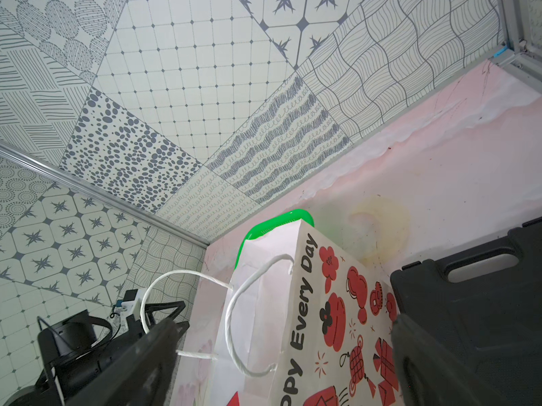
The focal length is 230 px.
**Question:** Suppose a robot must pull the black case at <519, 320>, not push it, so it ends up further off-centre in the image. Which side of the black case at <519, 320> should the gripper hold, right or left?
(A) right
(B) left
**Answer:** (A) right

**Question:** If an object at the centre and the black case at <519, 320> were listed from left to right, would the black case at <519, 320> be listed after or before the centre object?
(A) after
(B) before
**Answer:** (A) after

